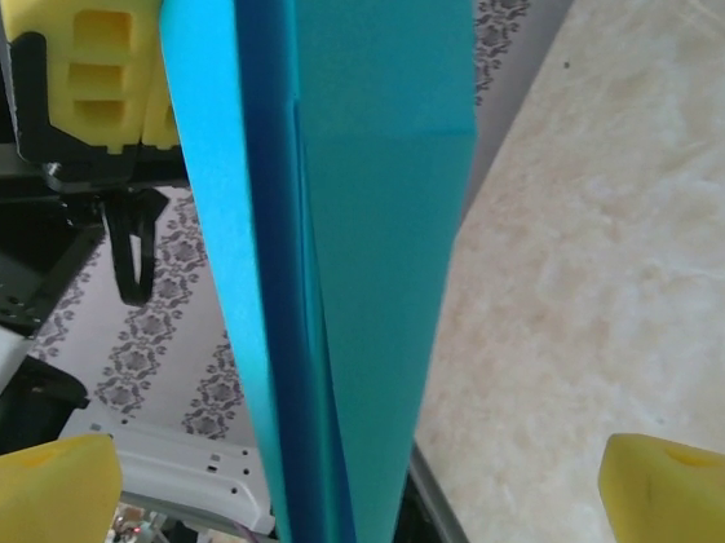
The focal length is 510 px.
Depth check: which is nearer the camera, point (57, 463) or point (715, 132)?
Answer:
Point (57, 463) is in front.
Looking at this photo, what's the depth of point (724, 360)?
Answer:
Looks like 0.295 m.
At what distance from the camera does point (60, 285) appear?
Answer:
I'd say 0.240 m.
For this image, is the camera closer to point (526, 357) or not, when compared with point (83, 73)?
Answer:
No.
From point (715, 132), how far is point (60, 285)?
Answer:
It's about 0.438 m.
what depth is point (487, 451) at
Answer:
It's about 0.455 m away.
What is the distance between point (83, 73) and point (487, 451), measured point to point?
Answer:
Roughly 0.449 m.
